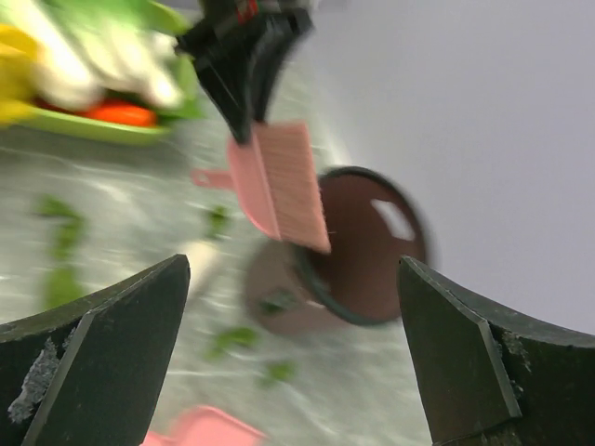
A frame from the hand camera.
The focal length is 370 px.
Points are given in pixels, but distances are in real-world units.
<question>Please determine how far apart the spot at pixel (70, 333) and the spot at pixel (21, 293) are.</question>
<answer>49.8 centimetres</answer>
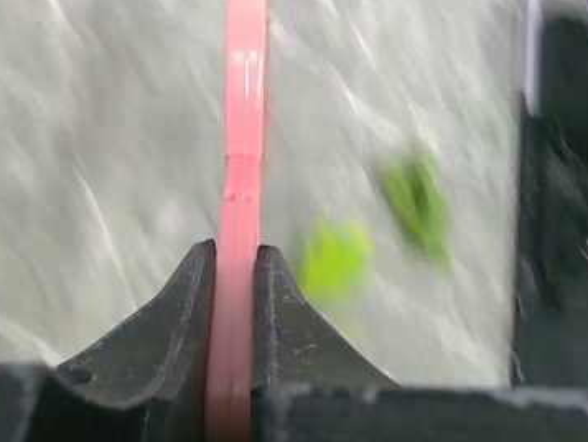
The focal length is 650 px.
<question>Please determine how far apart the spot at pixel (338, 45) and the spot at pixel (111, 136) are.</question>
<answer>15.7 centimetres</answer>
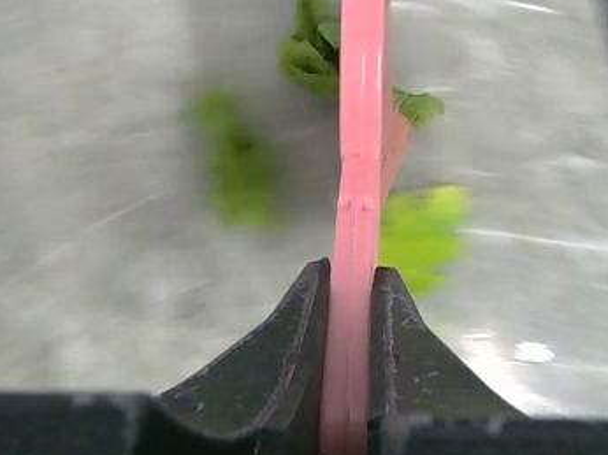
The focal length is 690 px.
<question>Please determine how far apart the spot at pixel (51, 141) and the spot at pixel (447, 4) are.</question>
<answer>16.7 centimetres</answer>
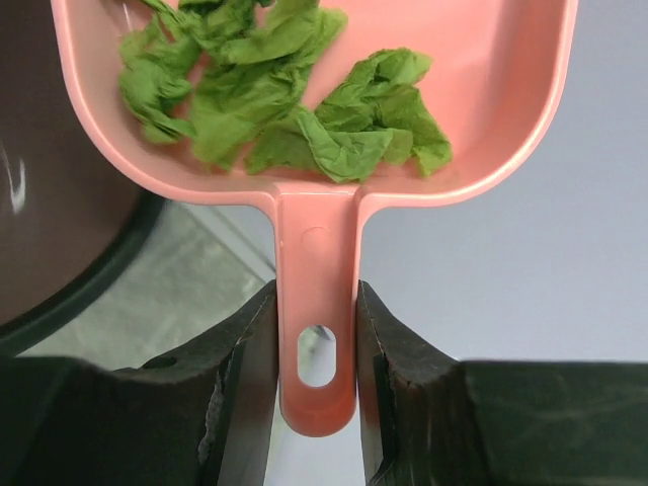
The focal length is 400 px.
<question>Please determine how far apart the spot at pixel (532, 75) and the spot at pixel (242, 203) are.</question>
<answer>9.4 centimetres</answer>
